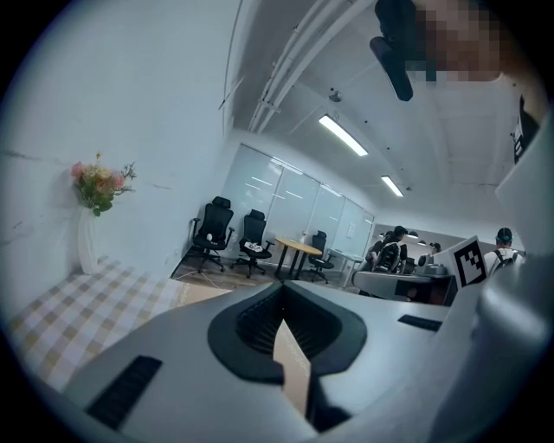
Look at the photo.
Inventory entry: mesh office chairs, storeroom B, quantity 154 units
Give me the depth of the round table located at 299,248. Give it in cm. Write numbers in words.
Answer: two hundred thirteen centimetres
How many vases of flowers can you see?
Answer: There is one vase of flowers.
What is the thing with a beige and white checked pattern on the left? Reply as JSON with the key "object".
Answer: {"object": "tablecloth"}
Need depth of the point at 326,185 from the camera. Give it in cm. Write numbers in words.
Answer: three hundred thirty-eight centimetres
Ranking the point at 306,201 and the point at 366,229 by distance from the camera, which comes out farther?
Answer: the point at 366,229
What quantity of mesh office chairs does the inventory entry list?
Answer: The entry lists 154 units.
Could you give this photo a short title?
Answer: Gripper's View of an Office
